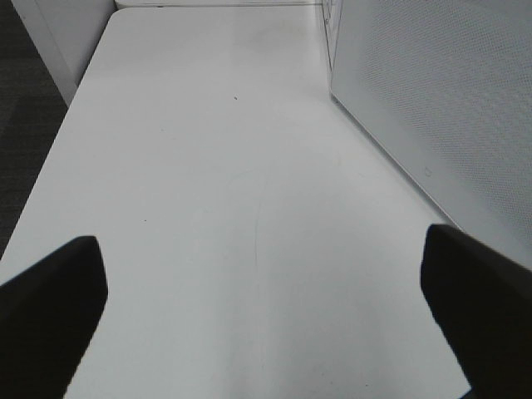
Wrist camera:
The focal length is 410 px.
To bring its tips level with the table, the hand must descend 0.242 meters.
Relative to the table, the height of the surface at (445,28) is 0.172 meters.
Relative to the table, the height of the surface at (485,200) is 0.064 meters.
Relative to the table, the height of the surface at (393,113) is 0.064 meters.
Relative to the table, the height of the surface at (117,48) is 0.000 meters.
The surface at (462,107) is 0.124 meters above the table.
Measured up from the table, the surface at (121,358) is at 0.000 meters.
